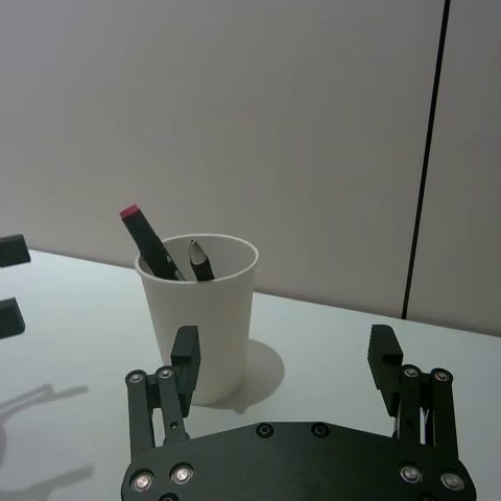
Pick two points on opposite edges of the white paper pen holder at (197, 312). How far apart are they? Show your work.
Physical span ≈ 7.2 cm
Edges: (151, 313), (249, 324)
Span in pixels = √((249 − 151)² + (324 − 313)²) = 99 px
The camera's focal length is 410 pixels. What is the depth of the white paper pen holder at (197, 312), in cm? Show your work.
Depth = focal length × physical span ÷ span in pixels = 410 × 7.2 ÷ 99 = 29.8 cm
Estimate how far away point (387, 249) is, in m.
0.41
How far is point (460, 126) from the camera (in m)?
0.35
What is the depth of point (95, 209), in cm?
54.5
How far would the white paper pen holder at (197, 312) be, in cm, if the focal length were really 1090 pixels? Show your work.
Depth = focal length × physical span ÷ span in pixels = 1090 × 7.2 ÷ 99 = 79.3 cm
